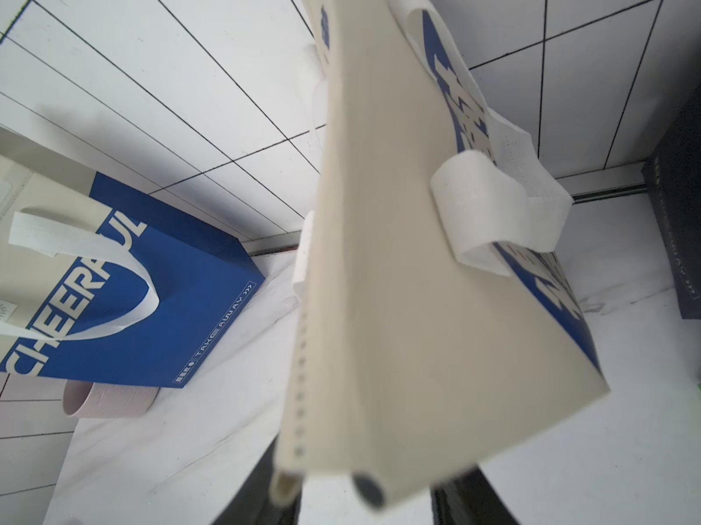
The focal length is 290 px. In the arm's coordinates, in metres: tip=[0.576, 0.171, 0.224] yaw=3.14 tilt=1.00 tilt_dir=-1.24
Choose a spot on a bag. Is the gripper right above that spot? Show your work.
Bag: at (104, 288)
Going straight down, the gripper lands at: (473, 422)
Error right in the picture ~ -0.318 m
Error up in the picture ~ 0.111 m
Picture right, in the arm's axes = (cos(yaw), sin(yaw)) = (cos(3.14), sin(3.14)) = (-1.000, 0.002)
Picture up, in the arm's axes = (-sin(yaw), cos(yaw)) = (-0.002, -1.000)
Move = error right * picture right + error up * picture up = -0.318 * (-1.000, 0.002) + 0.111 * (-0.002, -1.000) = (0.318, -0.112) m
New position = tip + move = (0.576, 0.171) + (0.318, -0.112) = (0.894, 0.059) m
Length of the move = sqrt(0.318**2 + (-0.112)**2) = 0.337 m
Lined up (within 0.02 m)? 0.337 >= 0.02, so no
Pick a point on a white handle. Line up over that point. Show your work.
White handle: at (40, 234)
Going straight down, the gripper lands at: (473, 422)
Error right in the picture ~ -0.301 m
Error up in the picture ~ 0.134 m
Picture right, in the arm's axes = (cos(yaw), sin(yaw)) = (cos(3.14), sin(3.14)) = (-1.000, 0.002)
Picture up, in the arm's axes = (-sin(yaw), cos(yaw)) = (-0.002, -1.000)
Move = error right * picture right + error up * picture up = -0.301 * (-1.000, 0.002) + 0.134 * (-0.002, -1.000) = (0.301, -0.135) m
New position = tip + move = (0.576, 0.171) + (0.301, -0.135) = (0.877, 0.036) m
Length of the move = sqrt(0.301**2 + (-0.135)**2) = 0.330 m
Lined up before the move (within 0.02 m)? 0.330 >= 0.02, so no
